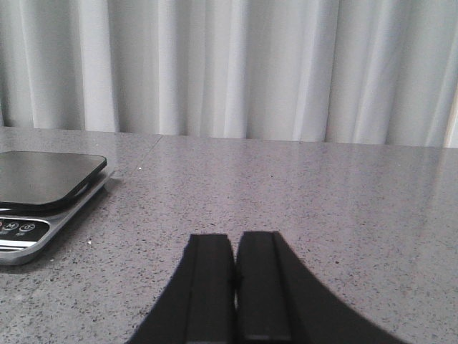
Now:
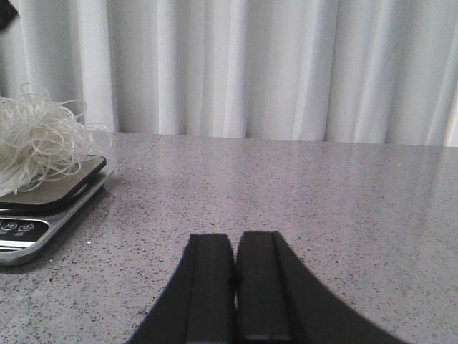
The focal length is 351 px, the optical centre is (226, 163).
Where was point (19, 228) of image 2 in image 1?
[20, 228]
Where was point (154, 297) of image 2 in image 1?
[155, 297]
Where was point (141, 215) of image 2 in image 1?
[141, 215]
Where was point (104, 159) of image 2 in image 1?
[104, 159]
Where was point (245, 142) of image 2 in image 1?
[245, 143]
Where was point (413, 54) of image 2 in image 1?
[413, 54]
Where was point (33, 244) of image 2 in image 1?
[34, 243]
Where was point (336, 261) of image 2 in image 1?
[336, 262]
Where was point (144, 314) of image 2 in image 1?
[145, 314]
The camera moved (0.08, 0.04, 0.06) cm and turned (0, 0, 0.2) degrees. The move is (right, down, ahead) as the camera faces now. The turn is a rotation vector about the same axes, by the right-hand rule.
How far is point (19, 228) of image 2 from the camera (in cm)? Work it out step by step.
Same point in image 1: (20, 228)
Lens distortion: small
With the camera's turn undone = (20, 228) rotated by (0, 0, -0.2) degrees = (20, 229)
Parallax in x = 20 - 19 = 1 px, too small to triangulate
Depth by eye: about 30.2 cm
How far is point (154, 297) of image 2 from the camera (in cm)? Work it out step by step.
Same point in image 1: (155, 297)
Lens distortion: small
With the camera's turn undone = (155, 297) rotated by (0, 0, -0.2) degrees = (155, 297)
Parallax in x = 155 - 154 = 1 px, too small to triangulate
Depth by eye: about 26.3 cm
